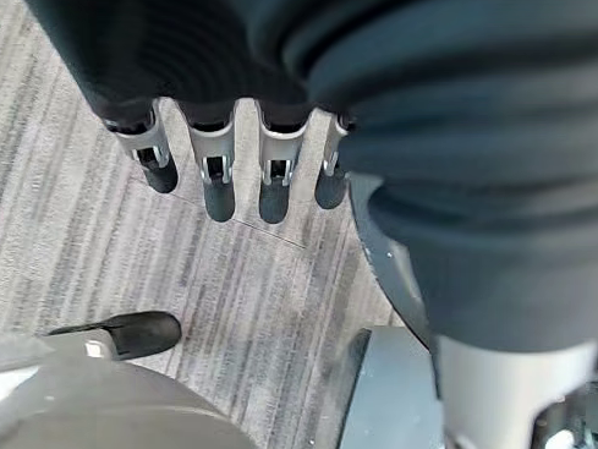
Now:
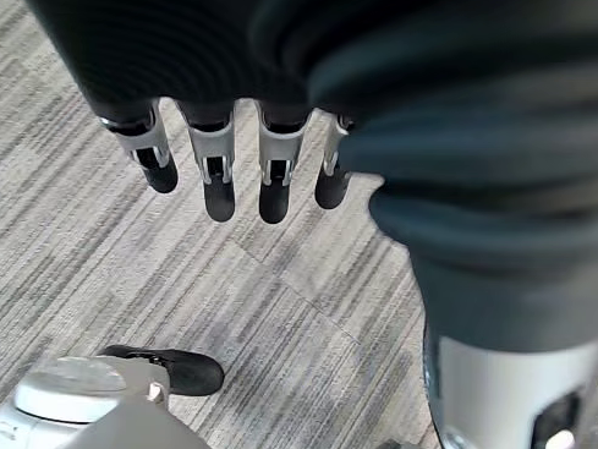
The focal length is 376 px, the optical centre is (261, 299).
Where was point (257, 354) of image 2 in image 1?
[206, 291]
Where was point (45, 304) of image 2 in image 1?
out of view
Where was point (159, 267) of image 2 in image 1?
[67, 234]
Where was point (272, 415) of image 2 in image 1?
[241, 344]
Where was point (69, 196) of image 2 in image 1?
out of view
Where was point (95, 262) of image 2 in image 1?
out of view
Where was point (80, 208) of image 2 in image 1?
out of view
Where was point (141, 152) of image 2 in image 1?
on the gripper
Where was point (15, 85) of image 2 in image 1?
out of view
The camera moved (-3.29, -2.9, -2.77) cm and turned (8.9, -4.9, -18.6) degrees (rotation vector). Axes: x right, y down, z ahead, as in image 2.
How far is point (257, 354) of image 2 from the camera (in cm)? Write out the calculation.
Same point in image 1: (206, 291)
Lens distortion: small
With the camera's turn undone = (206, 291) rotated by (-8.9, 4.9, 18.6) degrees = (234, 337)
Shift in x = 234 - 257 = -23 px
Pixels from centre = 234 - 261 = -27 px
Depth = (focal length * move right - pixels from centre * move ahead) / shift = (376 * (-3.29) - (-27) * (-2.77)) / (-23) = (-1237.04 - 74.79) / (-23) = -1311.83 / (-23) = 57.0 cm
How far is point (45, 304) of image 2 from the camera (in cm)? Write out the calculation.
Same point in image 1: out of view, so can't triangulate
Estimated depth ~ 53.7 cm
